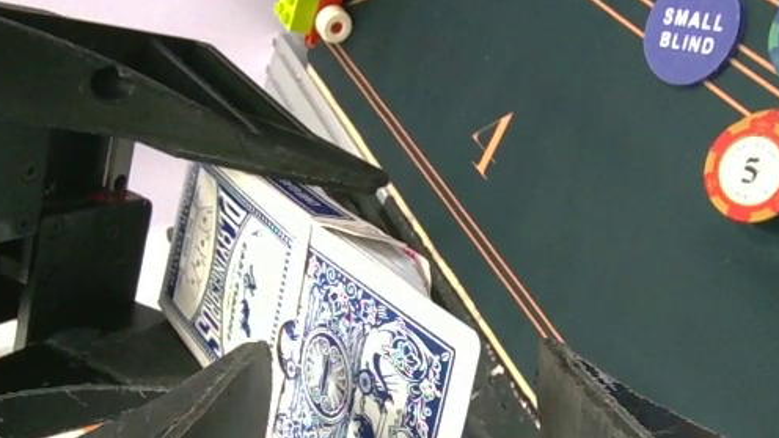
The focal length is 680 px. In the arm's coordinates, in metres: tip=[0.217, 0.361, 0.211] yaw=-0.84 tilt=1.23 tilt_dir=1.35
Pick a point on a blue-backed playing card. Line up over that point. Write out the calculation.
Blue-backed playing card: at (363, 404)
Going straight down, the gripper lands at: (396, 391)
Error right in the picture ≈ 0.000 m
Error up in the picture ≈ -0.001 m
Picture right, in the arm's axes = (cos(yaw), sin(yaw)) = (cos(-0.84), sin(-0.84)) = (0.667, -0.745)
Picture up, in the arm's axes = (-sin(yaw), cos(yaw)) = (0.745, 0.667)
Move = error right · picture right + error up · picture up = 0.000 · (0.667, -0.745) + (-0.001) · (0.745, 0.667) = (-0.001, -0.001) m
Goal = tip + move = (0.217, 0.361) + (-0.001, -0.001) = (0.216, 0.360) m
Distance to move = √((-0.001)² + (-0.001)²) = 0.001 m
Already lined up (within 0.02 m)? 0.001 < 0.02, so yes
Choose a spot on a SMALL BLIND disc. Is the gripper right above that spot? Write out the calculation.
SMALL BLIND disc: at (691, 29)
Going straight down, the gripper lands at: (396, 391)
Error right in the picture ≈ -0.049 m (measured parallel to the ground, though from here the point appears right of the landing spot)
Error up in the picture ≈ 0.141 m
Picture right, in the arm's axes = (cos(yaw), sin(yaw)) = (cos(-0.84), sin(-0.84)) = (0.667, -0.745)
Picture up, in the arm's axes = (-sin(yaw), cos(yaw)) = (0.745, 0.667)
Move = error right · picture right + error up · picture up = -0.049 · (0.667, -0.745) + 0.141 · (0.745, 0.667) = (0.072, 0.131) m
Goal = tip + move = (0.217, 0.361) + (0.072, 0.131) = (0.289, 0.492) m
Distance to move = √(0.072² + 0.131²) = 0.149 m
Lined up (within 0.02 m)? 0.149 ≥ 0.02, so no
